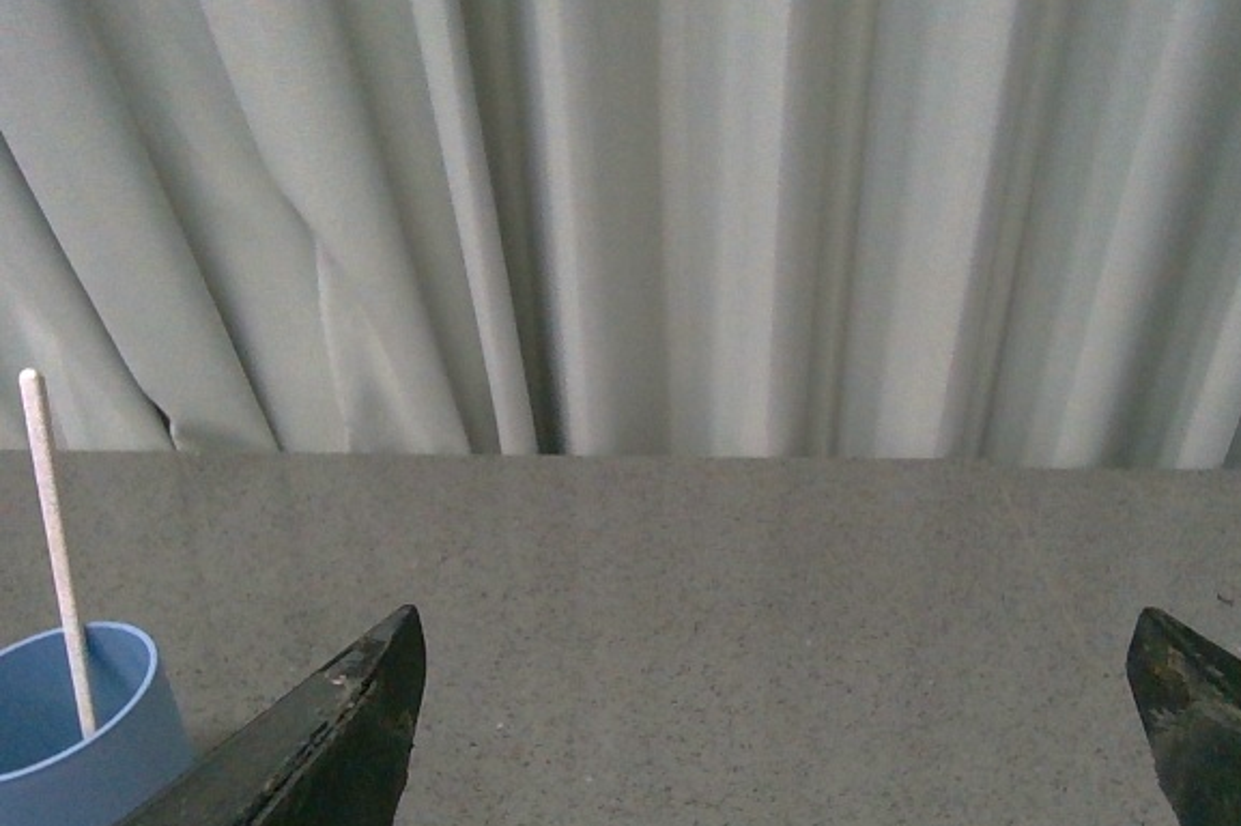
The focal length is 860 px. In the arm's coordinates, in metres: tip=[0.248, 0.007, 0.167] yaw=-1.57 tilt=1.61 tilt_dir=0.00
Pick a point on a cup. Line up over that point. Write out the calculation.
Cup: pixel (69, 788)
Going straight down, the gripper lands: below the image
Error right in the image: about -0.237 m
Error up in the image: about 0.134 m
Image right, in the arm's axes = (cos(yaw), sin(yaw)) = (cos(-1.57), sin(-1.57)) = (0.001, -1.000)
Image up, in the arm's axes = (-sin(yaw), cos(yaw)) = (1.000, 0.001)
Move = error right * image right + error up * image up = -0.237 * (0.001, -1.000) + 0.134 * (1.000, 0.001) = (0.134, 0.237) m
New position = tip + move = (0.248, 0.007) + (0.134, 0.237) = (0.382, 0.244) m
Length of the move = sqrt(0.134^2 + 0.237^2) = 0.272 m
Lined up before moving (within 0.02 m)? 0.272 >= 0.02, so no
